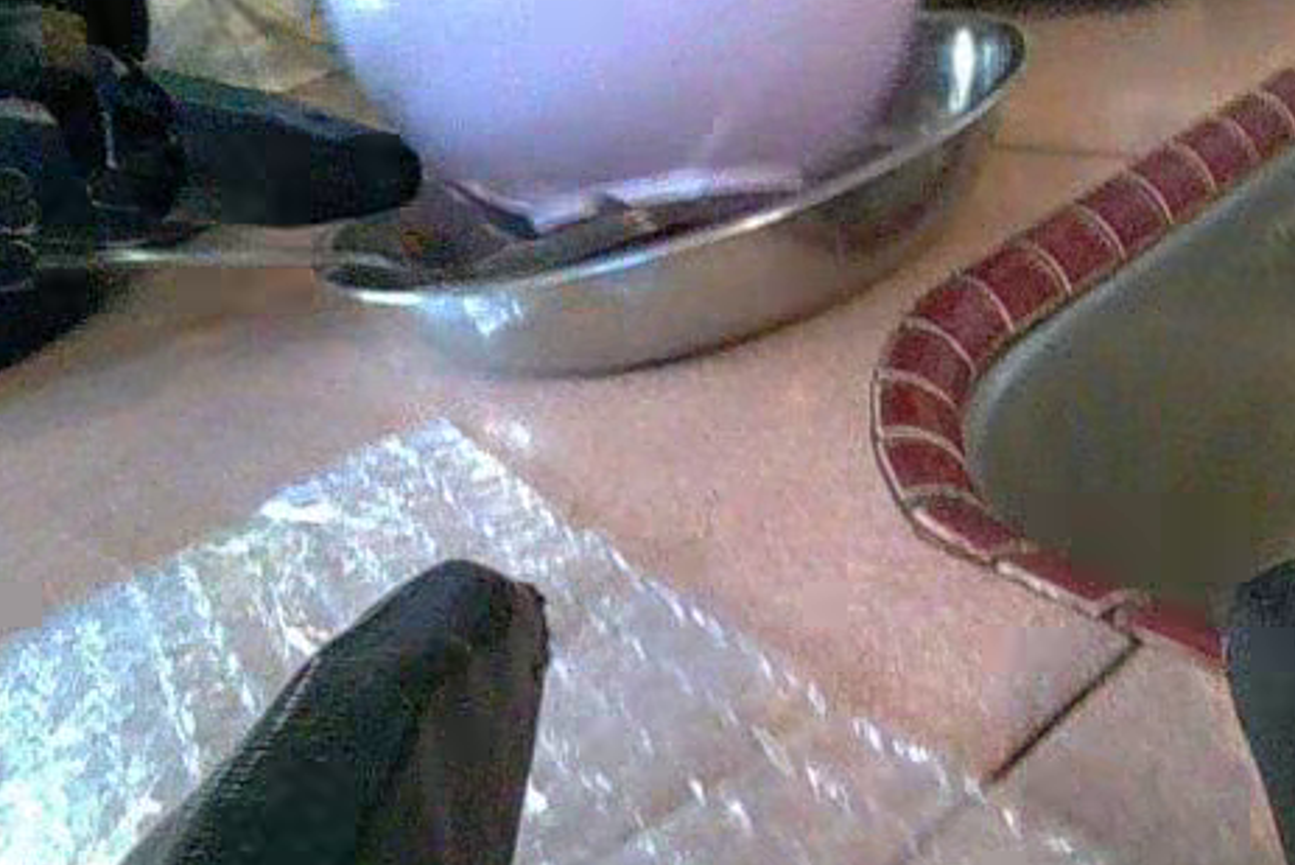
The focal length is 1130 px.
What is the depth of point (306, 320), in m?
0.344
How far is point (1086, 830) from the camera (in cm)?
11.6
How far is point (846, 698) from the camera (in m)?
0.141
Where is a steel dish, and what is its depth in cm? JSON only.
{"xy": [750, 244], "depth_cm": 22.0}
